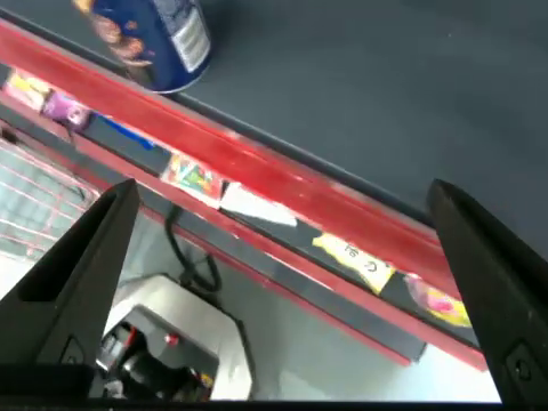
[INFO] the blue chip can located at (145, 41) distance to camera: 21 centimetres
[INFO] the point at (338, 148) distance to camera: 24 centimetres
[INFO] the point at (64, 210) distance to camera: 124 centimetres
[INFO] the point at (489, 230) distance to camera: 11 centimetres
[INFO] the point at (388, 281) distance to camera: 61 centimetres
